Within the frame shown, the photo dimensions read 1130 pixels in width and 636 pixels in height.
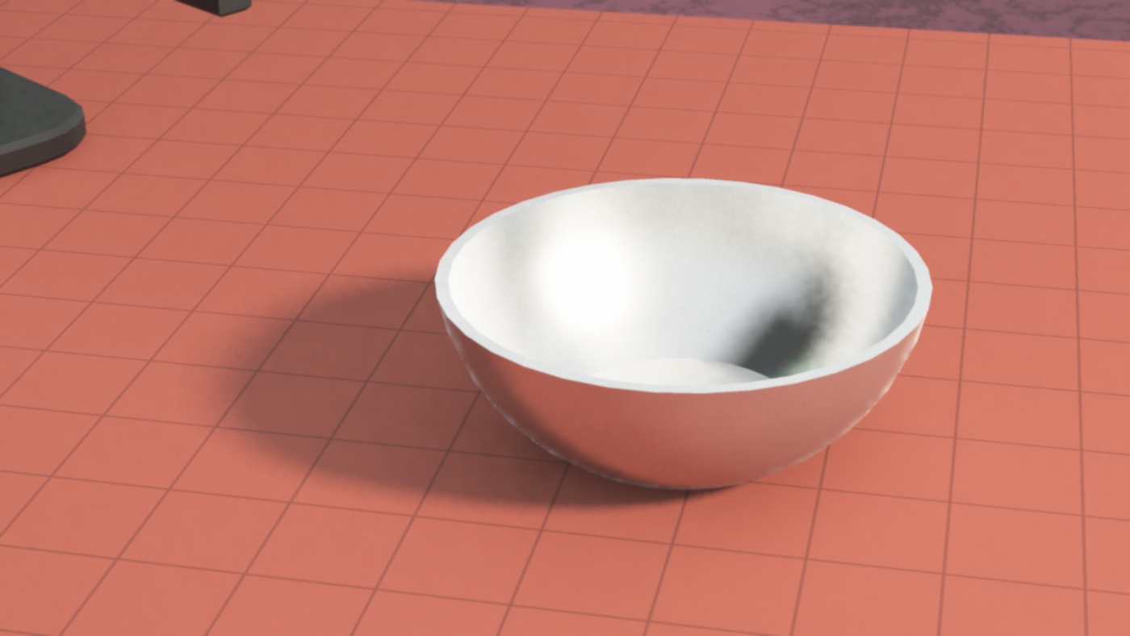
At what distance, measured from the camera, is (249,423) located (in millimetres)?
462

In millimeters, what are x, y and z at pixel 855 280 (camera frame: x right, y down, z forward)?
(67, -9, 463)

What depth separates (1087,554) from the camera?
1.343ft

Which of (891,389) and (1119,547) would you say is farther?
(891,389)

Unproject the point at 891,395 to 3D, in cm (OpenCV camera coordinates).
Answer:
(7.7, 1.8, 47.0)

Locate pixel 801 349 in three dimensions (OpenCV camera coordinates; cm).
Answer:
(5.6, 0.7, 46.8)

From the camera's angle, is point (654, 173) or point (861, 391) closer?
point (861, 391)

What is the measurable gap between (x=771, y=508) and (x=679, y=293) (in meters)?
0.08

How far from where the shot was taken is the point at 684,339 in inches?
18.92

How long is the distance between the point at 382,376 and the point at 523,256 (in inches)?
1.81

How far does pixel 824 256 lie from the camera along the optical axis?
1.545ft

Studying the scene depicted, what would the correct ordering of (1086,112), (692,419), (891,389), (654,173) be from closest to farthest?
1. (692,419)
2. (891,389)
3. (654,173)
4. (1086,112)

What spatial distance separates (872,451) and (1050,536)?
0.157ft

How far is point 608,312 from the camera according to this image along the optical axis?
0.48 metres

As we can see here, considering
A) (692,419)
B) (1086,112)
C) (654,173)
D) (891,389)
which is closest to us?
(692,419)

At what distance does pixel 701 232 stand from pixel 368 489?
0.354 feet

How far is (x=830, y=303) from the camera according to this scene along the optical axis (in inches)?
18.40

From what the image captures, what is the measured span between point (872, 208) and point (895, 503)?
0.16 m

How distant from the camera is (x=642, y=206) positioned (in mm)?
484

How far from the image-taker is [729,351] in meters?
0.48

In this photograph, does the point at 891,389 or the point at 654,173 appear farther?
the point at 654,173

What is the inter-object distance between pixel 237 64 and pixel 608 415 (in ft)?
1.08

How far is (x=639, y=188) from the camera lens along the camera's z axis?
1.583 ft
